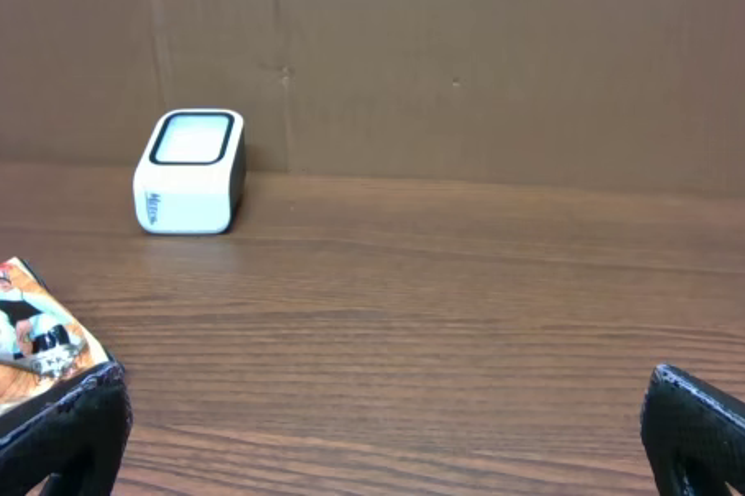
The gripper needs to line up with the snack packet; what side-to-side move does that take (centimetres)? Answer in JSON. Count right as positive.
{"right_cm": -22.2}
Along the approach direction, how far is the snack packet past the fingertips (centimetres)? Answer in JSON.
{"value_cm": 17.0}
